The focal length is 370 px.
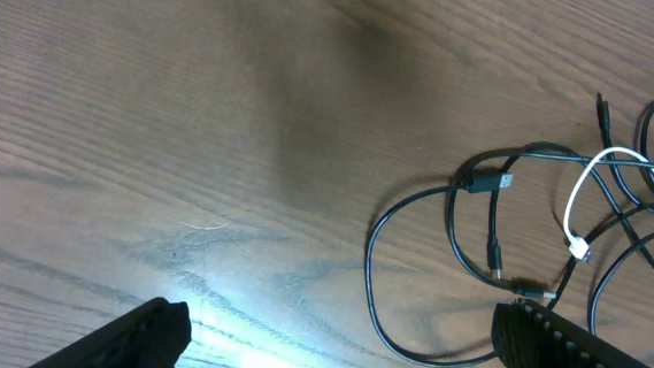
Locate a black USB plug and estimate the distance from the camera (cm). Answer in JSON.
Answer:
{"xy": [492, 183], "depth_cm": 31.1}

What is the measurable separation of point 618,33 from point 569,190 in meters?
0.161

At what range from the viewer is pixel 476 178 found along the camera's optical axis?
309 mm

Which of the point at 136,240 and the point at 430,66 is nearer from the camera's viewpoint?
the point at 136,240

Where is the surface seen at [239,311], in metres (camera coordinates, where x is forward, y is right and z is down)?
(0.284, -0.066, 0.096)

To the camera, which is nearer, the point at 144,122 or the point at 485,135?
the point at 144,122

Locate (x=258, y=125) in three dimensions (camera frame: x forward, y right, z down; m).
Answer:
(0.294, -0.053, -0.045)

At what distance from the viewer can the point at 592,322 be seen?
0.316 metres

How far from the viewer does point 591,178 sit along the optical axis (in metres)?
0.327

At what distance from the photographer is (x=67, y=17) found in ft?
0.930

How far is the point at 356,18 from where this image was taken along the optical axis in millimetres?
310

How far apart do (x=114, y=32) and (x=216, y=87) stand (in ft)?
0.277

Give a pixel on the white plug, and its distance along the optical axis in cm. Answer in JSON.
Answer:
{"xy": [581, 252], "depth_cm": 32.0}

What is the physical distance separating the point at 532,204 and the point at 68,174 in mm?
370

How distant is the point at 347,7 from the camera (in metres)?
0.310

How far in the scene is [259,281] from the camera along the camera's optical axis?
0.940 ft

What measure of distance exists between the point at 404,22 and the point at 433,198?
0.495 feet

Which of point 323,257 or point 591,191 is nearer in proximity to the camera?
point 323,257

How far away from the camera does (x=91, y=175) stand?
27.8 centimetres
